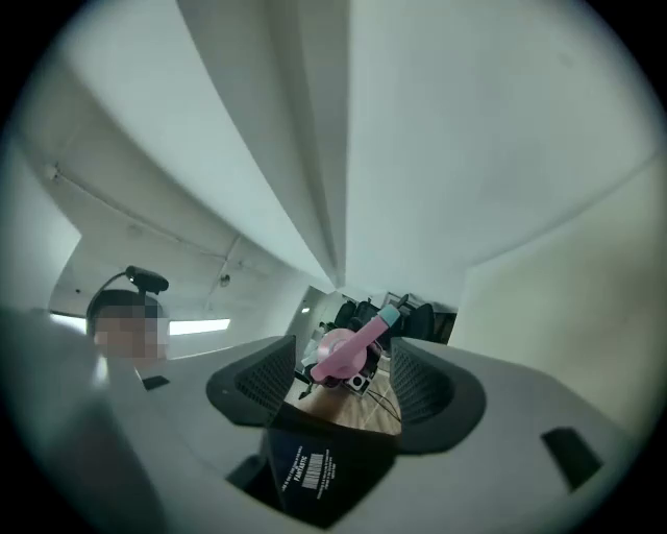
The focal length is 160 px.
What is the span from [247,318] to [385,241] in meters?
3.92

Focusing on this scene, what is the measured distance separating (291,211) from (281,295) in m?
3.37

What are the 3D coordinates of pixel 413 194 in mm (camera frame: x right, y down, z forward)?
(217, -202, 408)

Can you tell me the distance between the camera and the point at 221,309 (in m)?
2.57

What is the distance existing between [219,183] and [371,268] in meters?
1.18

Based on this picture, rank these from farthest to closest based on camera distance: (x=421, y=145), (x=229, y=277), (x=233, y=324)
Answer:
(x=233, y=324), (x=229, y=277), (x=421, y=145)

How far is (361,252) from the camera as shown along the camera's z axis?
1088 millimetres

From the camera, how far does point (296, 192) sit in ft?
1.75

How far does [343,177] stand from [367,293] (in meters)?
2.76

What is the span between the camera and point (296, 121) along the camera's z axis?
335mm

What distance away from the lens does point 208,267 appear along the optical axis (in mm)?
2070

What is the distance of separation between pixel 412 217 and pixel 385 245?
0.32 m

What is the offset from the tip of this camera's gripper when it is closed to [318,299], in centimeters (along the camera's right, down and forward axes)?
(-83.7, 146.0, 647.5)

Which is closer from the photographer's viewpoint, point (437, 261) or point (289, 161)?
point (289, 161)

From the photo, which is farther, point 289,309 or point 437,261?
point 289,309

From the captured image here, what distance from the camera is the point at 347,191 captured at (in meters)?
0.55

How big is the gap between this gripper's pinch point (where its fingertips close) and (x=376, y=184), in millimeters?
467

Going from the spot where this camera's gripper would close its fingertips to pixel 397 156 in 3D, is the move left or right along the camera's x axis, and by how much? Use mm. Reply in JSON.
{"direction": "right", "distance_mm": 150}

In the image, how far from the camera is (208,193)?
2.531ft

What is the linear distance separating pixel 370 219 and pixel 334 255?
0.85 meters

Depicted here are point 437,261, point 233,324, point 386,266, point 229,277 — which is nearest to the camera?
point 437,261

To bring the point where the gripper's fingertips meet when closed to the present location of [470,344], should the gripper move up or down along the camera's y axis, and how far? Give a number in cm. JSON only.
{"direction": "down", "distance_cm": 19.4}

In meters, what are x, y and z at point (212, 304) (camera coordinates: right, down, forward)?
(-2.214, 0.696, 2.291)

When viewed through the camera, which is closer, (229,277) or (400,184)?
(400,184)

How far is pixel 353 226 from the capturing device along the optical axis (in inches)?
30.79

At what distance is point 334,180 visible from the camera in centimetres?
52.4

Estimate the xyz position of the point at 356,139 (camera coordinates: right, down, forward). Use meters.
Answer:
(0.046, -0.311, 0.329)
